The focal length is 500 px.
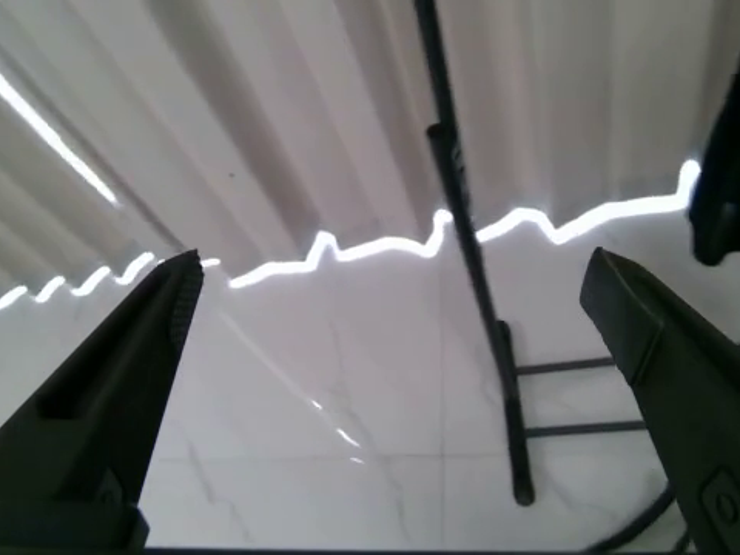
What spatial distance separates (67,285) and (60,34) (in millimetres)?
976

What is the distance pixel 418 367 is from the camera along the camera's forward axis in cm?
117.0

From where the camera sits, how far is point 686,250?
3.636ft

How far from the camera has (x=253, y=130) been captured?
113.9 cm

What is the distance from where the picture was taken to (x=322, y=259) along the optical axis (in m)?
1.403

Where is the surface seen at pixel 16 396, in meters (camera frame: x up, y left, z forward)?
(-0.375, 1.109, 1.497)

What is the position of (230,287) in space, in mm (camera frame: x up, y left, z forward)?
(-30, 414, 1459)

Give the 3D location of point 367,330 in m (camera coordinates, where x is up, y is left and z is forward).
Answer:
(-0.134, 0.007, 1.258)

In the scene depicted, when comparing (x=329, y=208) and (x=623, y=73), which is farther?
(x=329, y=208)

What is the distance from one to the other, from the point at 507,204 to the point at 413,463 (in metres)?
0.665

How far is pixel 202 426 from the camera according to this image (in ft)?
4.119

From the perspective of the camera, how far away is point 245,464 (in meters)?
1.167

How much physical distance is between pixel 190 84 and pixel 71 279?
3.238ft

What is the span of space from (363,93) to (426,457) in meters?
0.774

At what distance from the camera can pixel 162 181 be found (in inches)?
49.89

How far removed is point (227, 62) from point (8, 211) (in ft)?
2.871

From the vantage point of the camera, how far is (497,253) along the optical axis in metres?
1.255

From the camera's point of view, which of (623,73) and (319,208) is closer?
(623,73)

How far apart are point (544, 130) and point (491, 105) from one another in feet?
0.418

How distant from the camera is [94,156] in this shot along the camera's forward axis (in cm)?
120.4
